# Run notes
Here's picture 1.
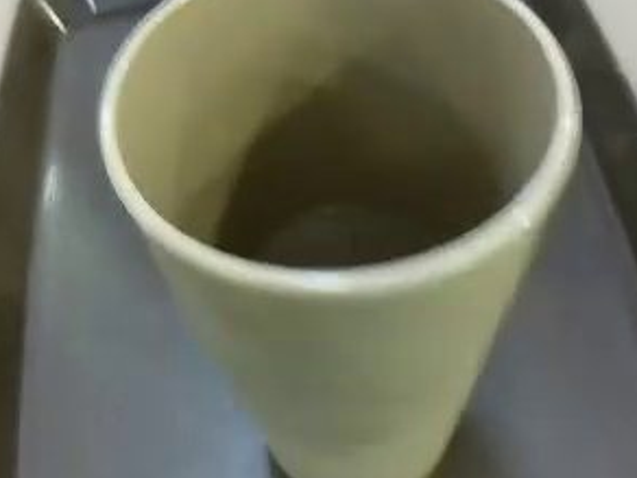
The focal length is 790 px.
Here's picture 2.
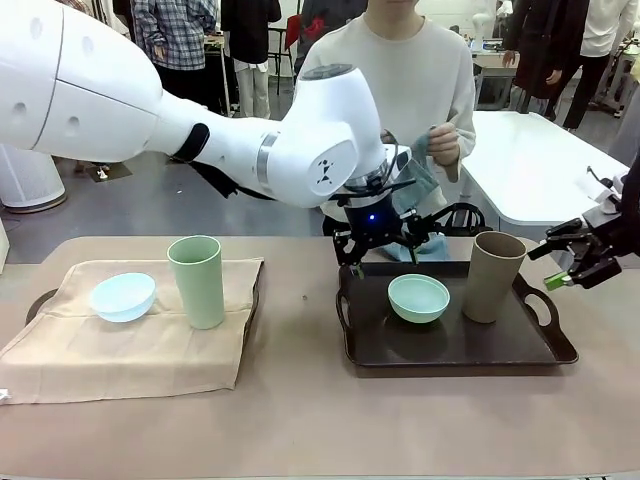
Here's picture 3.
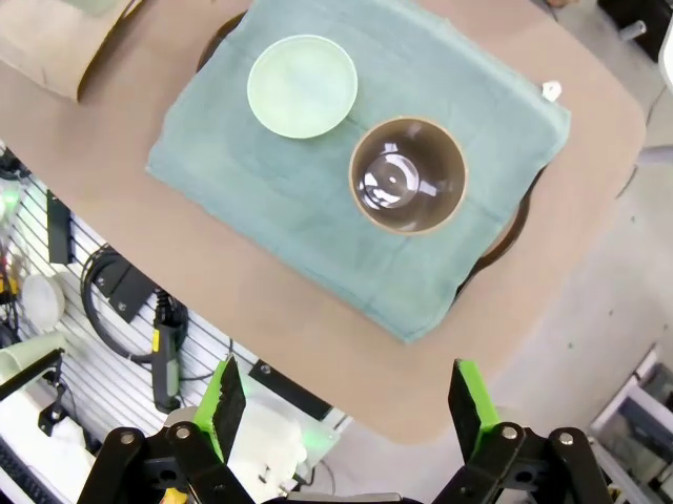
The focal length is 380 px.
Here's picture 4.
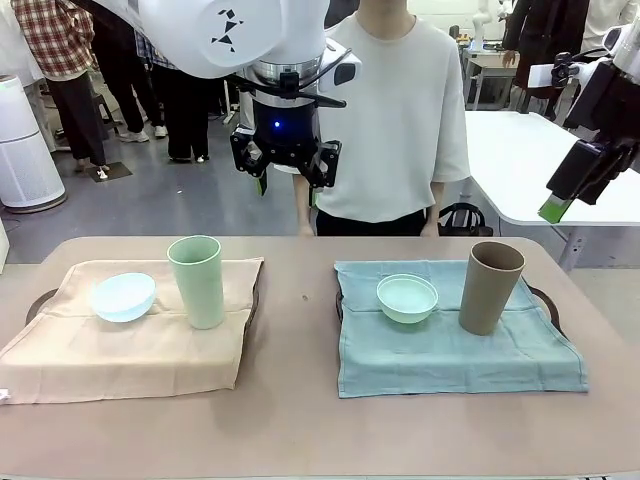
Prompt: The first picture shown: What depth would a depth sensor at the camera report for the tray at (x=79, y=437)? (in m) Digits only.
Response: 0.276

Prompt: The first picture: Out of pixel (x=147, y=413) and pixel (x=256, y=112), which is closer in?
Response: pixel (x=256, y=112)

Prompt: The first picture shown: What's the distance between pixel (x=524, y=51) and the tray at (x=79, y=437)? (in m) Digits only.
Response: 0.211

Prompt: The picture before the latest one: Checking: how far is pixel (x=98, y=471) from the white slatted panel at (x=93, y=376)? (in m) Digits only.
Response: 0.780

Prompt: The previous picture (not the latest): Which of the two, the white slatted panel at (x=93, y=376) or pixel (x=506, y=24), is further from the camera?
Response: white slatted panel at (x=93, y=376)

